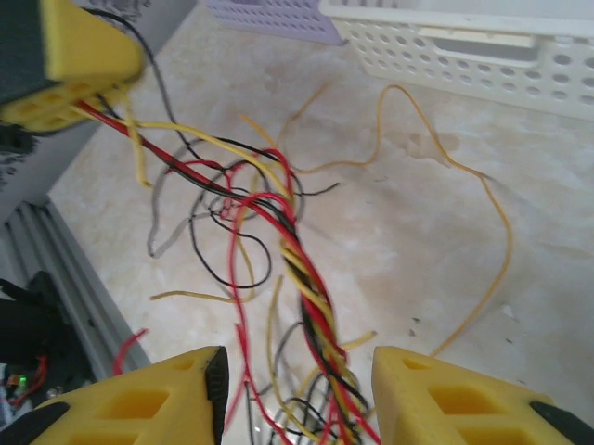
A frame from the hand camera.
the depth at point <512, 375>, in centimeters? 19.1
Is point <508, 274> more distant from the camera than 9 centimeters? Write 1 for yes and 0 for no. 1
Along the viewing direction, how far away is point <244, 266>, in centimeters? 31.3
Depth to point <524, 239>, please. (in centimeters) 21.5
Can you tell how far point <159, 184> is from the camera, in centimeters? 43.1
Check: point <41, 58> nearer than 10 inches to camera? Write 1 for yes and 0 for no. 1
